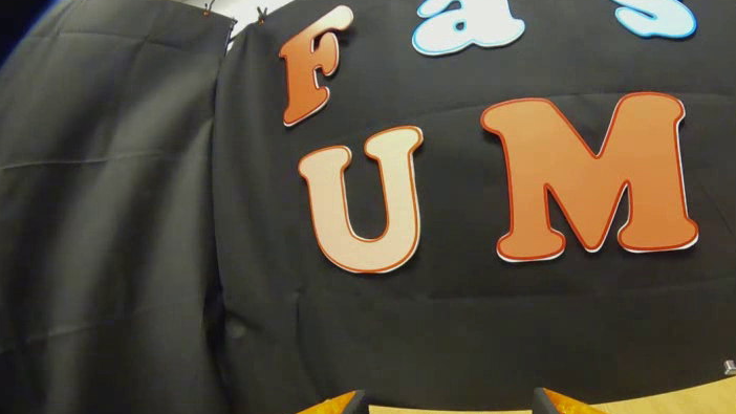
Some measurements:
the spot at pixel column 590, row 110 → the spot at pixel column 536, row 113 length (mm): 101
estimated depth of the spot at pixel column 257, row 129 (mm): 852
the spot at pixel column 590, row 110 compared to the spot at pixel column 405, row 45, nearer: spot at pixel column 590, row 110
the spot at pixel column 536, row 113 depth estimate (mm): 522
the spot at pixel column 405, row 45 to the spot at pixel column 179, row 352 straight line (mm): 959
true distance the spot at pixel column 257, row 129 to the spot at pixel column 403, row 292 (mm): 606
